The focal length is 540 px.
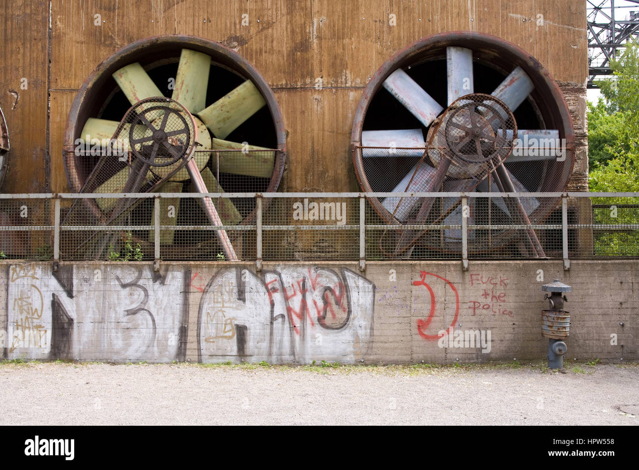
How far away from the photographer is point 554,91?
9750mm

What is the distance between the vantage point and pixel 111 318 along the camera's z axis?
24.2 feet

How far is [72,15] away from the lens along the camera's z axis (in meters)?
10.5

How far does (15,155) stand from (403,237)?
7.65 m

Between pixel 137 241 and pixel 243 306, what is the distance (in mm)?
2001

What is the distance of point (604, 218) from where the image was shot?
7.95m

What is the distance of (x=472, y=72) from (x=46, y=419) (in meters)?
8.78

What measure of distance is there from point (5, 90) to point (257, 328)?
7.36 metres

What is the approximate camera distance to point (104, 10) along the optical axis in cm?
1047

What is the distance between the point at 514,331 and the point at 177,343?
15.1 ft

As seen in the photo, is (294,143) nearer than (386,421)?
No

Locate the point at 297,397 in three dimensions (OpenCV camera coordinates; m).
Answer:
(-0.24, 1.75, 5.83)

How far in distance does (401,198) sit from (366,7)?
13.9ft

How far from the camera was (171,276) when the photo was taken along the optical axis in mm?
7410

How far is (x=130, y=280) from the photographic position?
7.42 metres

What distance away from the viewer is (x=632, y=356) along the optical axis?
746 cm

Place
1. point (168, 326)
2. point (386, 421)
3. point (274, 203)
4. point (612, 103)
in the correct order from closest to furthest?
point (386, 421)
point (168, 326)
point (274, 203)
point (612, 103)

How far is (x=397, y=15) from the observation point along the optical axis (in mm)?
10383

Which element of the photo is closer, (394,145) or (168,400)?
(168,400)

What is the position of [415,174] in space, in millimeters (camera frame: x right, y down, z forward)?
(1588, -1008, 8984)

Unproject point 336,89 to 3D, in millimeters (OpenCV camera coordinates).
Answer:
(323, -2772, 10289)

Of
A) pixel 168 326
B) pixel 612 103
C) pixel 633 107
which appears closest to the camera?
pixel 168 326
